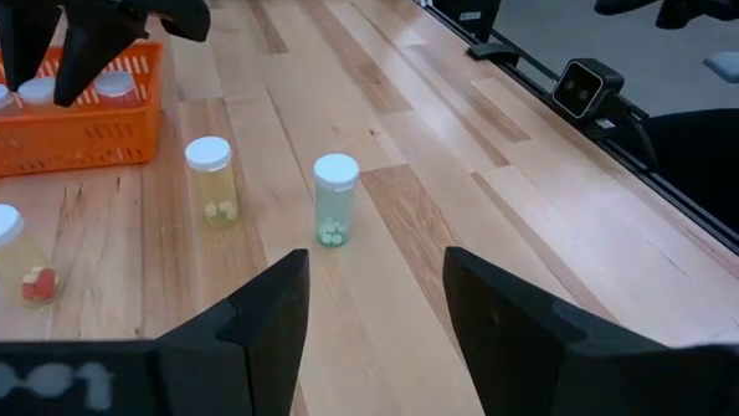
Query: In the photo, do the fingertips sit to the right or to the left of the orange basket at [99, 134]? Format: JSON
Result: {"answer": "right"}
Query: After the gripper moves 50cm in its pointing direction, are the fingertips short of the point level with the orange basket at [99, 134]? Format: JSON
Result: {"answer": false}
